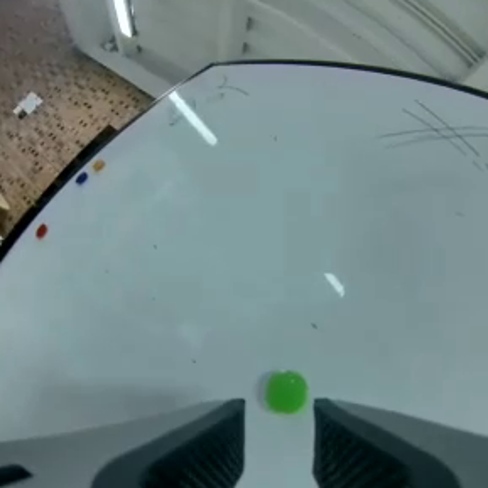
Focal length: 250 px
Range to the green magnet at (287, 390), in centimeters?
17.2 cm
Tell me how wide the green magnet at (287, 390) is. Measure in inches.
1.2 in
